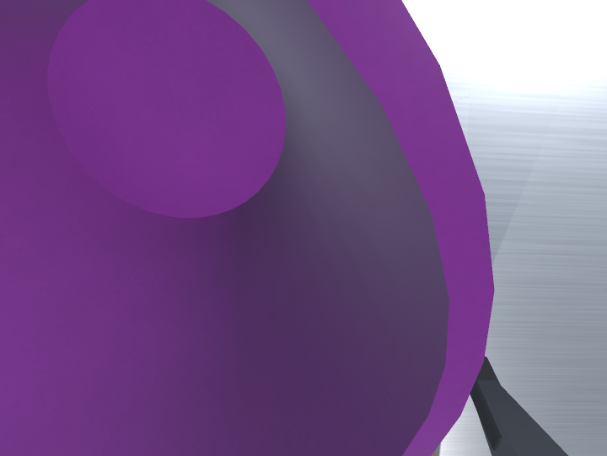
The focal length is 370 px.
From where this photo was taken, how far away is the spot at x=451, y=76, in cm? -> 9.1cm
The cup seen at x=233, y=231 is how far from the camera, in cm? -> 9.9cm
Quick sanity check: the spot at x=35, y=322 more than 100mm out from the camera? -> No
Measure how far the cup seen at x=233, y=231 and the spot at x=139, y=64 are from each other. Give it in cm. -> 4.5cm
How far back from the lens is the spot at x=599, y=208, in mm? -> 115mm
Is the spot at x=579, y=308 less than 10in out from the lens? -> Yes
